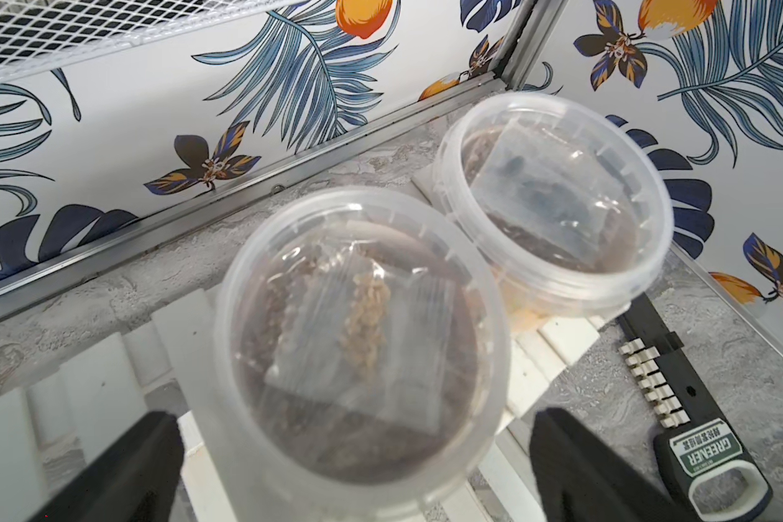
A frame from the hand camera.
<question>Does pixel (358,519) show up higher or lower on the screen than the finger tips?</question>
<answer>In the 2D image, pixel (358,519) appears lower than the finger tips.</answer>
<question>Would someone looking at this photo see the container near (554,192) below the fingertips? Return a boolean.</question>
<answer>False.</answer>
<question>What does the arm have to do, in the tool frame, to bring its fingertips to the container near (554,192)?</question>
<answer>The gripper should go 60 mm right, 33 mm up and 52 mm forward.</answer>
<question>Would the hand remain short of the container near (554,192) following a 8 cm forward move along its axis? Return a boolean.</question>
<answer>false</answer>
